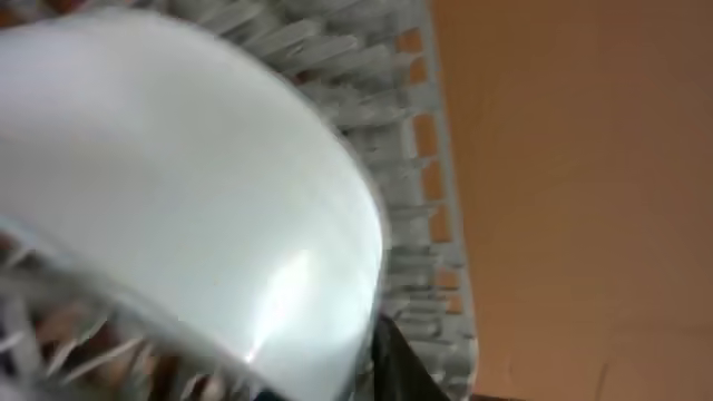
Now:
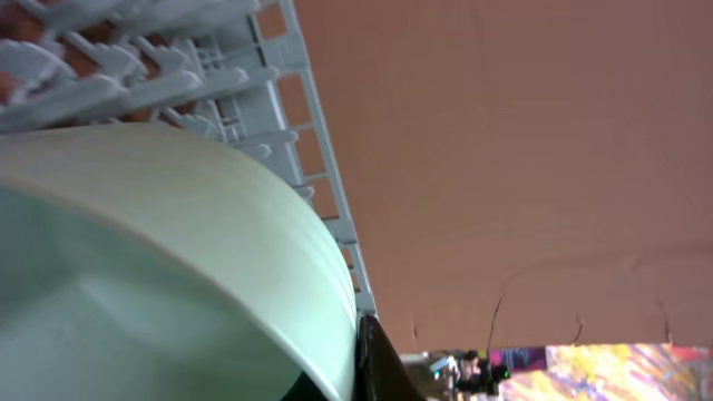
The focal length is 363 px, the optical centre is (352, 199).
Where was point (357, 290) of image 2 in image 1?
[455, 312]
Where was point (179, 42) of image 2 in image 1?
[345, 85]
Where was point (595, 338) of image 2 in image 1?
out of view
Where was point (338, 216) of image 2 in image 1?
[449, 240]
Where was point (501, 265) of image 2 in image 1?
[615, 319]
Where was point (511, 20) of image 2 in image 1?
[643, 75]
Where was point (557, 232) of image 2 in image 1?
[687, 292]
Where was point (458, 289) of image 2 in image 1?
[562, 336]
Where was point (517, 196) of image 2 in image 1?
[638, 247]
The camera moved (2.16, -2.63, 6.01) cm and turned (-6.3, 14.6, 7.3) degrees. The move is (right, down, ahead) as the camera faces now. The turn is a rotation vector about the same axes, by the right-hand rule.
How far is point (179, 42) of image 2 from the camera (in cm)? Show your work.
In image 1: (345, 85)
Lens distortion: small
Corrected for the turn = (345, 85) rotated by (6.3, -14.6, -7.3) degrees = (229, 41)
Shift in x = 229 − 179 = 50 px
Pixels from centre = 229 − 352 = -123 px
Depth = (focal length × move right − pixels from centre × move ahead) / shift = (363 × 2.16 − (-123) × 6.01) / 50 = (784.08 − (-739.23)) / 50 = 1523.31 / 50 = 30.5 cm
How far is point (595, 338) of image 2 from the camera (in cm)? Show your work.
In image 1: out of view, so can't triangulate
Estimated depth ≈ 49.2 cm
